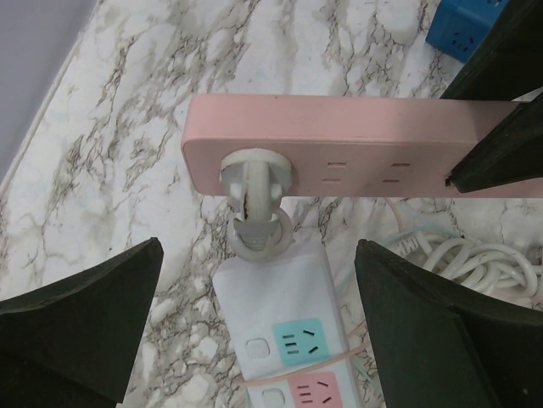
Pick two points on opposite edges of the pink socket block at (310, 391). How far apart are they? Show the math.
Actual size ≈ 3.3 cm
Edge pixels: (291, 394), (338, 389)
Size in pixels = √((338 − 291)² + (394 − 389)²) = 47 px
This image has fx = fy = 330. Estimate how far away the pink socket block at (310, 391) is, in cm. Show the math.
Depth = focal length × actual size ÷ size in pixels = 330 × 3.3 ÷ 47 = 23.2 cm
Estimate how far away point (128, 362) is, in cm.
11.6
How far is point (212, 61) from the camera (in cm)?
39.7
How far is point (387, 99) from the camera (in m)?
0.139
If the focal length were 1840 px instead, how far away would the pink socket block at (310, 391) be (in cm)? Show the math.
Depth = focal length × actual size ÷ size in pixels = 1840 × 3.3 ÷ 47 = 129.2 cm
